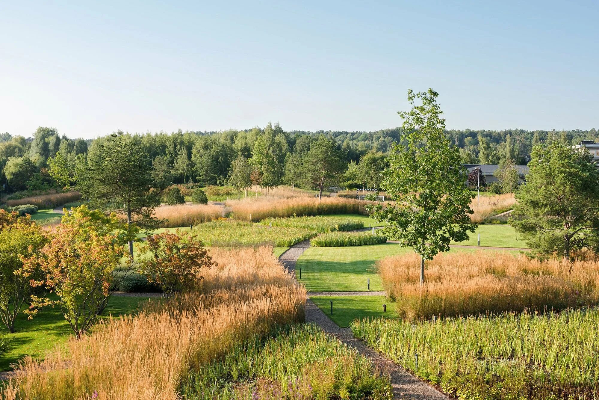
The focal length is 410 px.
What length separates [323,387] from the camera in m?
6.48

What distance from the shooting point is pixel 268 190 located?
4691 centimetres

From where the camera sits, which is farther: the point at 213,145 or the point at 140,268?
the point at 213,145

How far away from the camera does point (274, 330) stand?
30.7 feet

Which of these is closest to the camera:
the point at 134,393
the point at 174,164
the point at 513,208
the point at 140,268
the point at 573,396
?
the point at 134,393

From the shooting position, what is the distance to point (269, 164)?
46906 millimetres

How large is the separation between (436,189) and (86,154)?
68284mm

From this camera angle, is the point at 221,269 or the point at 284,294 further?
the point at 221,269

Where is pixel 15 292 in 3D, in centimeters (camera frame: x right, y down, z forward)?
(-742, 242, 1078)

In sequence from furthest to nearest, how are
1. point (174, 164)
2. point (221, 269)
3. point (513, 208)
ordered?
1. point (174, 164)
2. point (513, 208)
3. point (221, 269)

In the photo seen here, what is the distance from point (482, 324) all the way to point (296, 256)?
1109cm

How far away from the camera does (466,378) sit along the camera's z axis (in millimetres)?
7016

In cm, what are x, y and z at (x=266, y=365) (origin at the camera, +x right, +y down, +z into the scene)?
(-59, 295, 738)

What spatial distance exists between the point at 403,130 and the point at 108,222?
950 centimetres

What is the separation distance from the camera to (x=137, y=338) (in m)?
7.81

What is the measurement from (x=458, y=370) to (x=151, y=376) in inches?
206

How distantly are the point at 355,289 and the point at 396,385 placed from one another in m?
6.89

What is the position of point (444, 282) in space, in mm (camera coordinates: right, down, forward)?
(4114, 2343, 11719)

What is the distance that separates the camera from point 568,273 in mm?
13562

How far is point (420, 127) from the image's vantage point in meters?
12.4

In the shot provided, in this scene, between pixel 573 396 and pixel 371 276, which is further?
pixel 371 276

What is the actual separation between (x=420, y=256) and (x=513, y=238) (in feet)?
39.4

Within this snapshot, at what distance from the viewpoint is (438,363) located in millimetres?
7449
